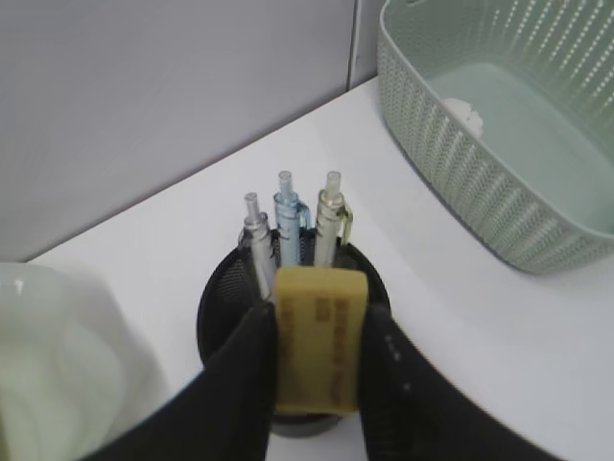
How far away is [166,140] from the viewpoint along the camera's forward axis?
311 mm

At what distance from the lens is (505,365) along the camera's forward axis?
11.27 inches

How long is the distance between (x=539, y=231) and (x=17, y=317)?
0.933ft

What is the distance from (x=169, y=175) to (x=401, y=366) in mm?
282

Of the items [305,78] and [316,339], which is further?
[305,78]

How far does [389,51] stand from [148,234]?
0.660 ft

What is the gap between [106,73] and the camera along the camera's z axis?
24.6 cm

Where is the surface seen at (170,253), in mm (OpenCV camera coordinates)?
(-93, 28, 322)

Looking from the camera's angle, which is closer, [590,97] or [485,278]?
[485,278]

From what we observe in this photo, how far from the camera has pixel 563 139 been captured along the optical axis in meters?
0.37

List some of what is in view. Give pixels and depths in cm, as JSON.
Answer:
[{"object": "eraser", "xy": [318, 336], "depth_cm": 10.5}, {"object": "pen holder", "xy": [225, 304], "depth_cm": 21.1}]

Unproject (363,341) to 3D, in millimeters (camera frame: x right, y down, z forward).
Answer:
(13, 29, 106)

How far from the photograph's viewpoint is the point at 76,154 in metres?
0.28

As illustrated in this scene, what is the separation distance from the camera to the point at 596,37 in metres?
0.33

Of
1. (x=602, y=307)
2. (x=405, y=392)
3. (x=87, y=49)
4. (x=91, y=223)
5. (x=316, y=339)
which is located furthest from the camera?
(x=91, y=223)

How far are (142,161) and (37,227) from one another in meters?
0.08

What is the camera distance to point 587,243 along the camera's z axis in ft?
0.79

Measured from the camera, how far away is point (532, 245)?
0.27m
